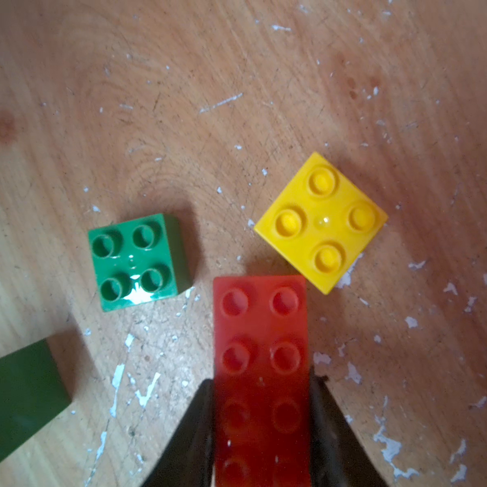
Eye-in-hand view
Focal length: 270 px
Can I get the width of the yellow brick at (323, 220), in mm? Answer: 33 mm
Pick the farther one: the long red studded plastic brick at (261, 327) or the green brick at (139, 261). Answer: the green brick
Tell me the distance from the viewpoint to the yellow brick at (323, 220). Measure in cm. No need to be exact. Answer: Close to 9 cm.
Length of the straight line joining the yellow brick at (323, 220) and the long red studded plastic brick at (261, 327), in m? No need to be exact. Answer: approx 0.04 m
